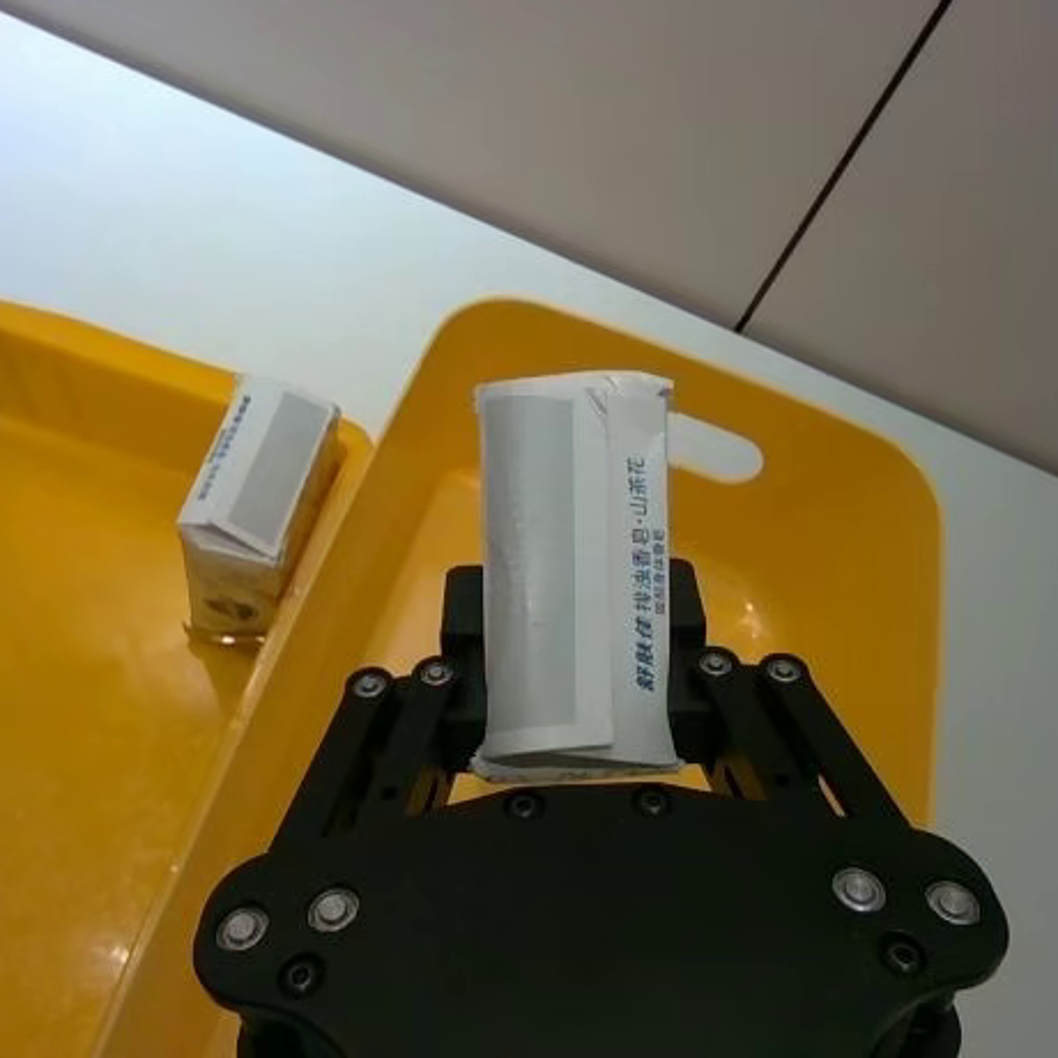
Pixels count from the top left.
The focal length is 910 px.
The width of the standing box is 3.8 cm.
